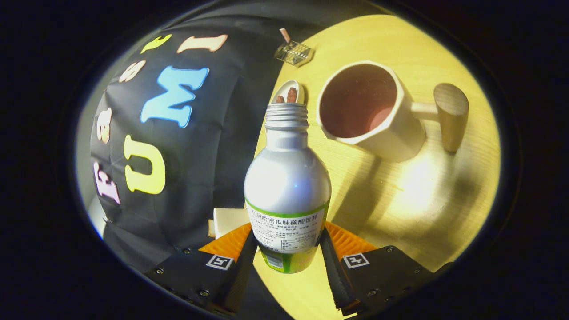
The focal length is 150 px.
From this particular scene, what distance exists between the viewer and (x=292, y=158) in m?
0.088

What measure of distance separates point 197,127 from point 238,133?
0.669 ft

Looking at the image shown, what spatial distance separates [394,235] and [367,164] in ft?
0.419

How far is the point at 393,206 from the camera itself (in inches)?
5.80

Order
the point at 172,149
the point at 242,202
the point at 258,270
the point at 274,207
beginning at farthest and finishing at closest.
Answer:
the point at 242,202
the point at 172,149
the point at 258,270
the point at 274,207

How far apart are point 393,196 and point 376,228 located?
0.056 meters

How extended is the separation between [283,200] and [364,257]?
70mm

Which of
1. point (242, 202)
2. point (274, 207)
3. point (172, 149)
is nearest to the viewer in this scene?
point (274, 207)

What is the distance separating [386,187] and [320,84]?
0.319m

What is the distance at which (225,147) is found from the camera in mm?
631

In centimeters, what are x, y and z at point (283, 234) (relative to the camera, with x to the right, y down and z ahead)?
(-0.4, 5.5, 9.2)

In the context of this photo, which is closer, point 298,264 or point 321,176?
point 321,176

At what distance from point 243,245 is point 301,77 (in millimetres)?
525

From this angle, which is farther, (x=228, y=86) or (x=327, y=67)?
(x=228, y=86)

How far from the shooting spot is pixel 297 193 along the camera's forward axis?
82mm

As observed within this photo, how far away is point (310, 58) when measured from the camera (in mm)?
369

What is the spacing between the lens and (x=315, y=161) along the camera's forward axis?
0.093 metres

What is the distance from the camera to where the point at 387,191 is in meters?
0.161

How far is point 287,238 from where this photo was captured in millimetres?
93

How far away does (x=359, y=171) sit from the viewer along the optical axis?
0.677 feet

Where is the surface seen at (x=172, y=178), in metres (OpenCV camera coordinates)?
(-0.558, 0.069, 0.535)

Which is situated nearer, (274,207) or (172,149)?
(274,207)

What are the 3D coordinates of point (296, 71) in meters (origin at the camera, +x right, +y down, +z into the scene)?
(0.030, -0.418, 0.449)
